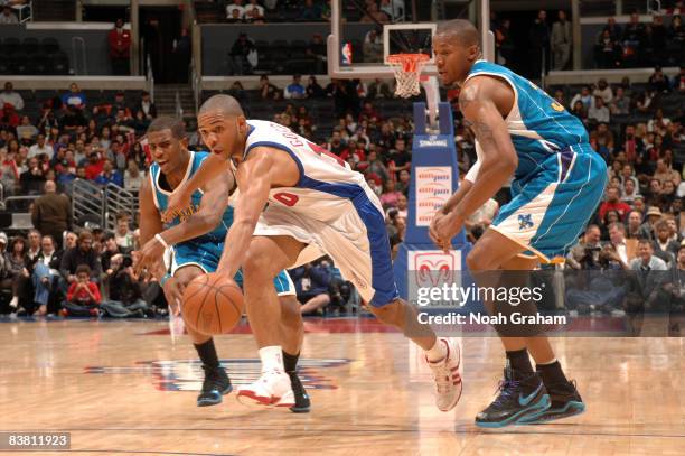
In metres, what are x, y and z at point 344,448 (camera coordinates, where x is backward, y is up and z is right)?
(-4.62, -0.95, 0.01)

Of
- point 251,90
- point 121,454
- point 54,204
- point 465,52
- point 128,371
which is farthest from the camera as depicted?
point 251,90

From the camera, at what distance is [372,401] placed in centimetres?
619

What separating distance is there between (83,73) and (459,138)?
978 centimetres

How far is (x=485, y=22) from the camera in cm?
1372

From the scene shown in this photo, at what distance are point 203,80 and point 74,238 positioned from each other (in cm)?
934

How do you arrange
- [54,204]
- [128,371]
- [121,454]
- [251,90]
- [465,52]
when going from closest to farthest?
[121,454] → [465,52] → [128,371] → [54,204] → [251,90]

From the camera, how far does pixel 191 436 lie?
16.2ft

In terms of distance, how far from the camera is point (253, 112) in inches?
858

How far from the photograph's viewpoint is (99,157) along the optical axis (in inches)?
730

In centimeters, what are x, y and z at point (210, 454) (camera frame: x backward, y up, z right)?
(-439, -93, -54)

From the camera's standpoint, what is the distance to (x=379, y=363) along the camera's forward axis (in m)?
8.39

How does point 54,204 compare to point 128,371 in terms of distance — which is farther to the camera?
point 54,204

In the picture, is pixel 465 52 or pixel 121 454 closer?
pixel 121 454

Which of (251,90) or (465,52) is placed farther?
(251,90)

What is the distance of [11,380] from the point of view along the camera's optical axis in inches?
295

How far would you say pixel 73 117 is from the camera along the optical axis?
21047 millimetres

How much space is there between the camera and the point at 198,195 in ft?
21.1

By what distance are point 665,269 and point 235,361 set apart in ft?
18.4

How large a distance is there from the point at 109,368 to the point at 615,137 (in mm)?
13634

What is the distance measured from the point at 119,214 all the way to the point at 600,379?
11078 millimetres

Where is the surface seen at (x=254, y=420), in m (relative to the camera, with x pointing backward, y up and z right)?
(-5.50, -0.99, -0.45)

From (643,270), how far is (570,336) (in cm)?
167
